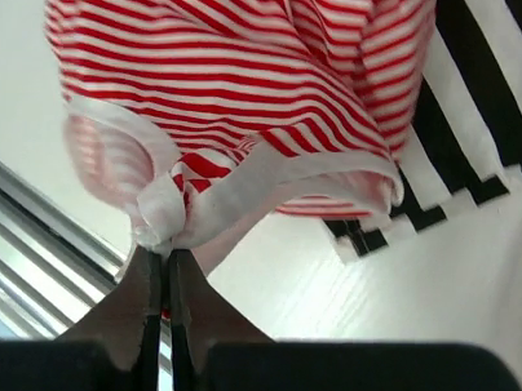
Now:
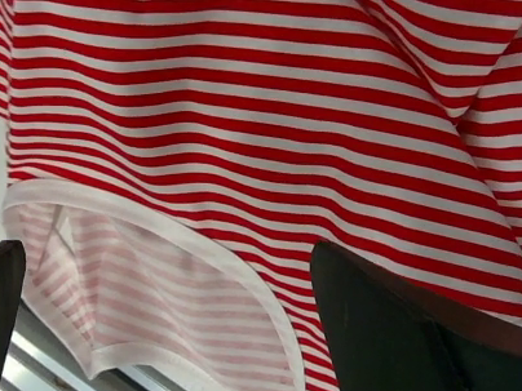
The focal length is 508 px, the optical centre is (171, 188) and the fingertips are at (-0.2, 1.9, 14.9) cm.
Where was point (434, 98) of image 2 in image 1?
[334, 50]
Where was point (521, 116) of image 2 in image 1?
[383, 58]
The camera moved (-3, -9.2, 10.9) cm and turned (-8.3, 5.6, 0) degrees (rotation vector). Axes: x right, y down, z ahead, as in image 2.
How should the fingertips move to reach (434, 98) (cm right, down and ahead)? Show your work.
In image 1: (334, 50)
Lens distortion: small
Corrected for the turn = (334, 50) rotated by (8.3, -5.6, 0) degrees = (287, -28)
Shift in x = 287 − 434 = -147 px
Pixels from centre = 287 − 171 = 116 px
Depth = (focal length × move right − pixels from centre × move ahead) ÷ shift = (508 × (-3) − 116 × 10.9) ÷ (-147) = (-1524 − 1264.4) ÷ (-147) = -2788.4 ÷ (-147) = 19.0 cm
Right of the camera = (x − centre x) × depth ÷ focal length = (434 − 171) × 19.0 ÷ 508 = 9.8 cm
Down from the camera = (y − centre y) × depth ÷ focal length = (98 − 188) × 19.0 ÷ 508 = -3.4 cm
From the fingertips = (right, down, depth) − fingertips = (9.8, -3.4, 19.0) − (-0.2, 1.9, 14.9) = (10.0, -5.3, 4.1) cm
Between the fingers? no
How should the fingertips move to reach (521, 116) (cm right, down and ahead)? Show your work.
In image 1: (383, 58)
Lens distortion: small
Corrected for the turn = (383, 58) rotated by (8.3, -5.6, 0) degrees = (335, -18)
Shift in x = 335 − 521 = -186 px
Pixels from centre = 335 − 171 = 164 px
Depth = (focal length × move right − pixels from centre × move ahead) ÷ shift = (508 × (-3) − 164 × 10.9) ÷ (-186) = (-1524 − 1787.6) ÷ (-186) = -3311.6 ÷ (-186) = 17.8 cm
Right of the camera ≈ 12.4 cm
Down from the camera ≈ -2.6 cm
From the fingertips = (right, down, depth) − fingertips = (12.4, -2.6, 17.8) − (-0.2, 1.9, 14.9) = (12.6, -4.5, 2.9) cm
Between the fingers? no
